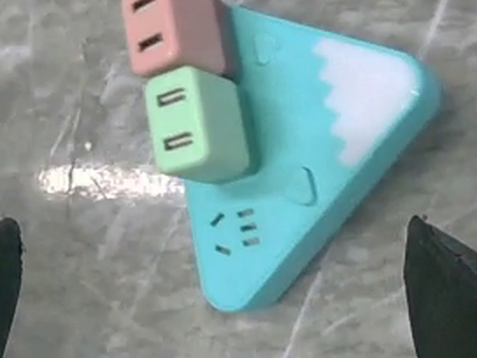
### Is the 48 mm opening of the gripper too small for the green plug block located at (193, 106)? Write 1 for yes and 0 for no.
0

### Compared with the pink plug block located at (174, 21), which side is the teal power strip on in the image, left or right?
Right.

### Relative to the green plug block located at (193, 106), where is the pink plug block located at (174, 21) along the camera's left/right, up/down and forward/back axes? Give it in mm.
Left 8 mm, up 34 mm, forward 12 mm.

